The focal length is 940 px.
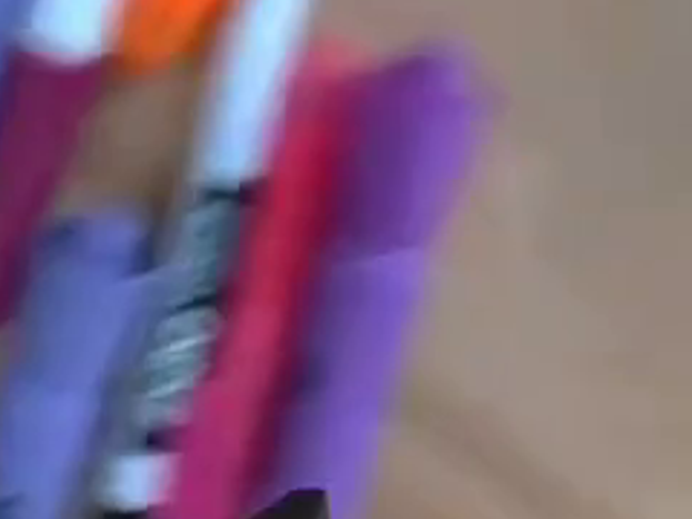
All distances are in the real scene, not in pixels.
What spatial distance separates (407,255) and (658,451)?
6.5 cm

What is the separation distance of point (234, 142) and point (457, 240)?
3.8cm

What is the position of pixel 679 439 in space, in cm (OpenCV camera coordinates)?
(6.1, 3.3, 16.3)

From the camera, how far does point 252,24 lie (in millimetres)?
136

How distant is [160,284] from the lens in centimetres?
14.8

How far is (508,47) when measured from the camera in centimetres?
14.2

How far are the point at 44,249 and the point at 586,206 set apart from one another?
8.5 cm

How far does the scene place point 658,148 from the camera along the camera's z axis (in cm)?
14.6

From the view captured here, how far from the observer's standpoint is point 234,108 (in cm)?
14.0

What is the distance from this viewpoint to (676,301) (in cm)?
15.4

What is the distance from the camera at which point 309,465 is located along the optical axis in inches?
5.78

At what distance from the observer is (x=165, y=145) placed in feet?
0.49

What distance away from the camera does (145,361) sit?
15.1cm

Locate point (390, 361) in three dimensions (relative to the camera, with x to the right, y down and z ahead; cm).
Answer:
(0.7, 1.6, 14.2)

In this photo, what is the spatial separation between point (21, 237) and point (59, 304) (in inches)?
0.47

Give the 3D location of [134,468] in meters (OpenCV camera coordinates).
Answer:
(-0.035, 0.035, 0.156)

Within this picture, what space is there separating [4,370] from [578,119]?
0.10m

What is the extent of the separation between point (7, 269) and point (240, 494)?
51 mm
